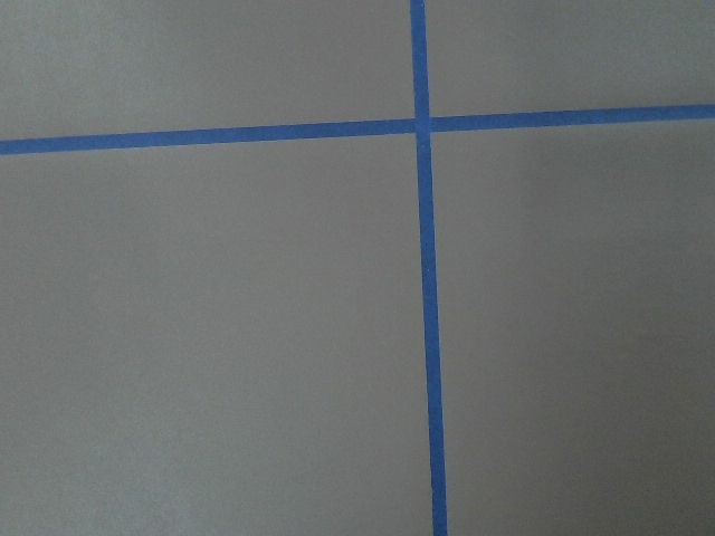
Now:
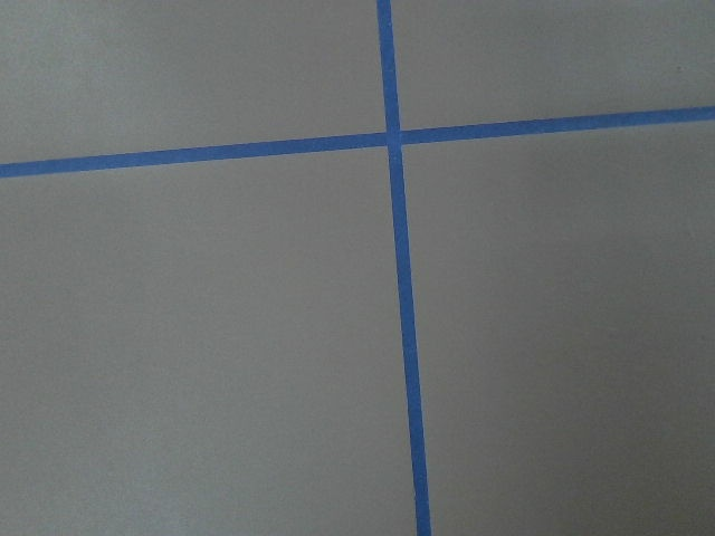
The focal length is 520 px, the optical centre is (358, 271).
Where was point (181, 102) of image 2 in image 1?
[201, 80]
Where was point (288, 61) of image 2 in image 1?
[315, 41]
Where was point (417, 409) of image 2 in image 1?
[437, 406]
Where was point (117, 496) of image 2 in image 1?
[126, 486]
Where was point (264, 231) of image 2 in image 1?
[284, 218]
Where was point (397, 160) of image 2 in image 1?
[425, 148]
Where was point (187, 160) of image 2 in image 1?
[206, 141]
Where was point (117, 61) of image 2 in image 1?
[135, 36]
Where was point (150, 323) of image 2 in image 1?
[163, 310]
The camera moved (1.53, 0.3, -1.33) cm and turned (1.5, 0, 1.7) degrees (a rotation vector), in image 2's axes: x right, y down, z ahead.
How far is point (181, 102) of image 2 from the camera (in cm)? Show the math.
In image 1: (201, 80)
Lens distortion: small
Without the rotation = (201, 80) rotated by (-1.5, 0, -1.7) degrees = (197, 100)
Disparity in x = 197 - 181 = 16 px
Pixels from centre = 197 - 358 = -161 px
Depth = (focal length × move right - pixels from centre × move ahead) / disparity = (520 × 1.53 - (-161) × (-1.33)) / 16 = (795.6 - 214.13) / 16 = 581.47 / 16 = 36.3 cm
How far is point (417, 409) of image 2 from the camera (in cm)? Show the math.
In image 1: (437, 406)
Lens distortion: small
Without the rotation = (437, 406) rotated by (-1.5, 0, -1.7) degrees = (442, 418)
Disparity in x = 442 - 417 = 25 px
Pixels from centre = 442 - 358 = 84 px
Depth = (focal length × move right - pixels from centre × move ahead) / disparity = (520 × 1.53 - 84 × (-1.33)) / 25 = (795.6 - (-111.72)) / 25 = 907.32 / 25 = 36.3 cm
